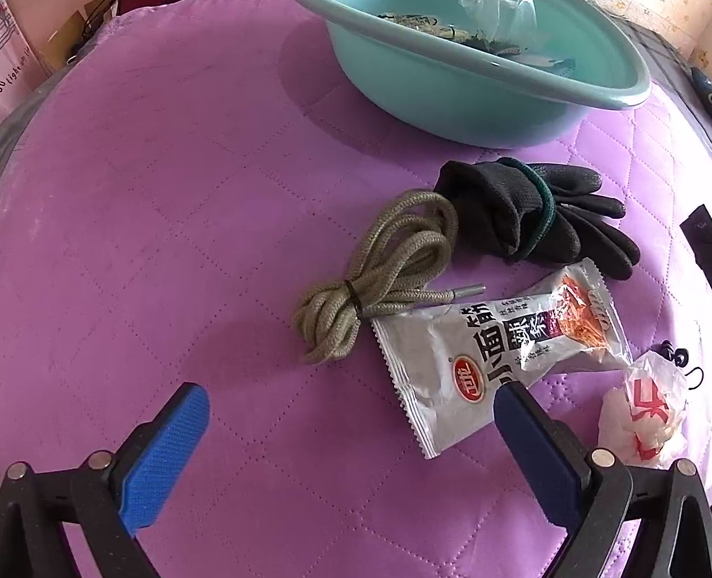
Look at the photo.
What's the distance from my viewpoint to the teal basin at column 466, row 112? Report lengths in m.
0.172 meters
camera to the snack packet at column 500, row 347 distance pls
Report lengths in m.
0.151 meters
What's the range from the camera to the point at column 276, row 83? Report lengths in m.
0.232 meters
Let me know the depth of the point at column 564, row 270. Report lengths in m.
0.175 meters
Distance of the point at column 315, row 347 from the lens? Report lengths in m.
0.149 meters
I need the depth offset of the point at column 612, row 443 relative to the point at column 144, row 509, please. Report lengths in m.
0.078 meters
